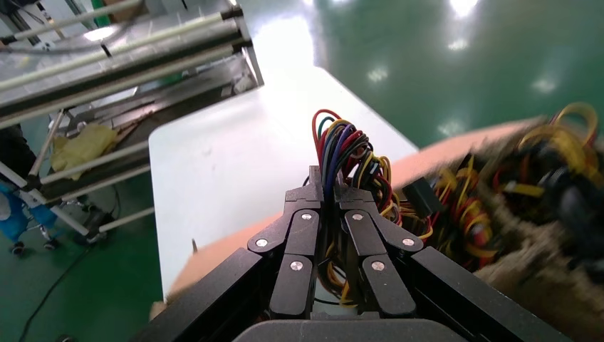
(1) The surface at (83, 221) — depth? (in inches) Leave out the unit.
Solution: 71.7
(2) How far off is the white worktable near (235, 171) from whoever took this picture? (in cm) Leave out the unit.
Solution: 76.3
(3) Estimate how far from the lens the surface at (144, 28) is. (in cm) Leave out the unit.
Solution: 135.1
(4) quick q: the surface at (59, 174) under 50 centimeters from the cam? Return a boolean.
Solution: False
